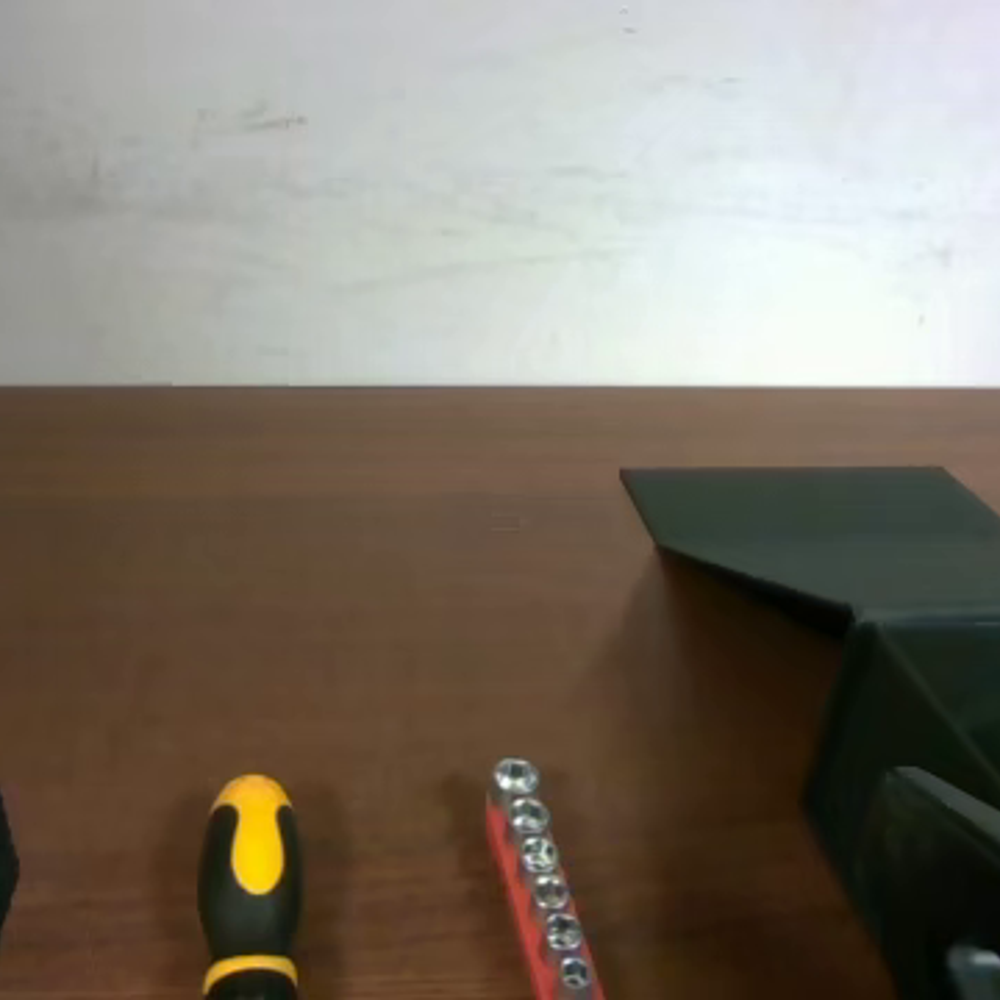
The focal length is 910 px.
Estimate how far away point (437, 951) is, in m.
0.271
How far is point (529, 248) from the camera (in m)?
0.599
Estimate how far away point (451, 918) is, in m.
0.281
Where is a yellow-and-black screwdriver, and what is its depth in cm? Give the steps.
Pixel: (248, 898)
Endpoints: (198, 887), (298, 887)
Apparent size = 298 - 198 = 100 px
True size: about 2.8 cm
Distance = focal length * true size / apparent size = 910 * 2.8 / 100 = 25.5 cm
